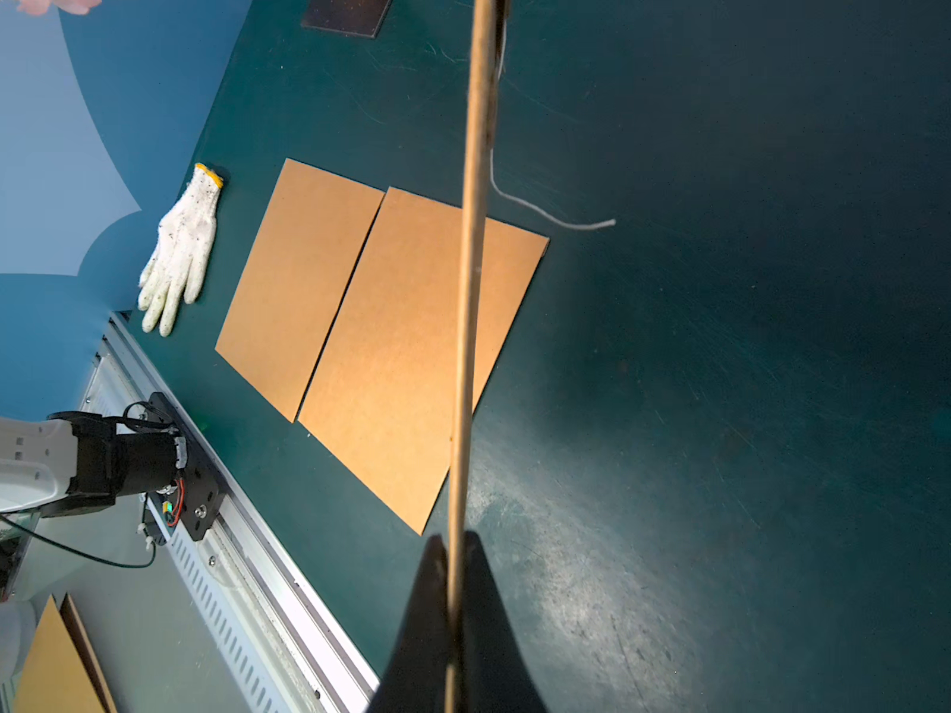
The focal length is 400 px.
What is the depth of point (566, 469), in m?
0.269
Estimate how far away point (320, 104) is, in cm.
47.0
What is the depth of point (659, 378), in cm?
25.0
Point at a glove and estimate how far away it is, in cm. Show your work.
Position in the image: (176, 265)
Edge pixels: (156, 322), (210, 170)
Span in pixels = √((210 − 156)² + (322 − 170)²) = 161 px
Actual span ≈ 21.8 cm
Distance = focal length × actual span / span in pixels = 400 × 21.8 / 161 = 54.2 cm
